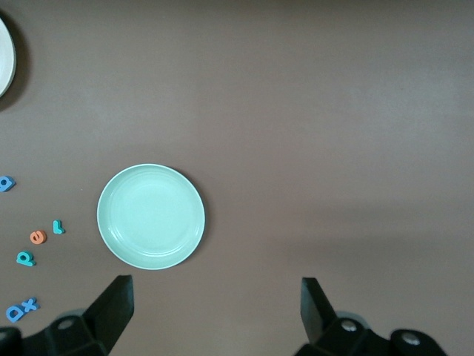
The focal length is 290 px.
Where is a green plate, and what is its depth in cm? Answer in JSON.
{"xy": [150, 209], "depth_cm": 54.5}
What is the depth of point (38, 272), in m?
0.56
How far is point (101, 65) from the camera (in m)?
0.52
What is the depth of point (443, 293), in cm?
56.1
